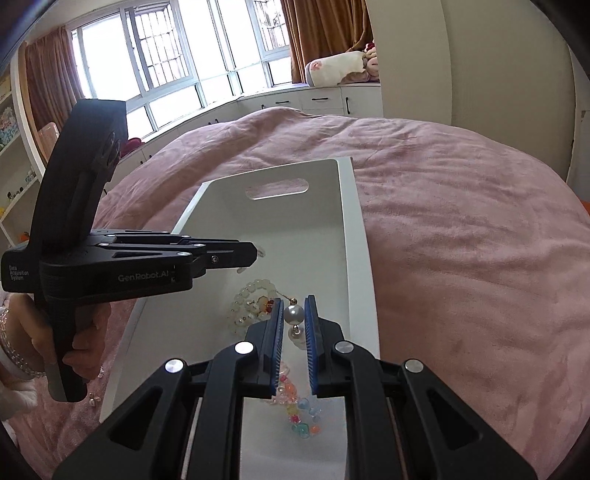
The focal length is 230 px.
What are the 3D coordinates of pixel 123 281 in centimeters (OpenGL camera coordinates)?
(-7.5, -1.6, -7.8)

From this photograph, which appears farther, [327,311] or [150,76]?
[150,76]

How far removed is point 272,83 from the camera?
2.100 meters

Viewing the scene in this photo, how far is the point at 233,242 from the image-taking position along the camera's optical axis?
15.7 cm

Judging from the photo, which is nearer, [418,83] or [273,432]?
[273,432]

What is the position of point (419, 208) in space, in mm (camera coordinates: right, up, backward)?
(173, 51, -278)

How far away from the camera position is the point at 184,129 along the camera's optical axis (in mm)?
1504

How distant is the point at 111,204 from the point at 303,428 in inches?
36.52

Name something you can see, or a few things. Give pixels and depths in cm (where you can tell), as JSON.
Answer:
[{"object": "white pearl earring", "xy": [293, 313], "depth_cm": 11.8}, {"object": "pink bedspread", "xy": [461, 221], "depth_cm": 24.0}, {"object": "colourful bead bracelet", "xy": [298, 410]}, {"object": "pale bead bracelet", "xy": [254, 292]}, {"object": "white bin", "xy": [352, 236], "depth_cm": 14.8}]

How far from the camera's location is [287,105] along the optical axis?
1.603m

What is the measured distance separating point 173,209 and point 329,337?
1.312ft

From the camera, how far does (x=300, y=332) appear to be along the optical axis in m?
0.115

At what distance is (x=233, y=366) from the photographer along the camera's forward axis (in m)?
0.067

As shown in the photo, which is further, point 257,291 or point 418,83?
point 418,83

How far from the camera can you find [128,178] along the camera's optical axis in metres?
0.823

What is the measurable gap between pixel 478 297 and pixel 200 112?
2.320 metres

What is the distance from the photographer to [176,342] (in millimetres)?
175

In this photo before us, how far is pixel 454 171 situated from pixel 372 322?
0.375 metres
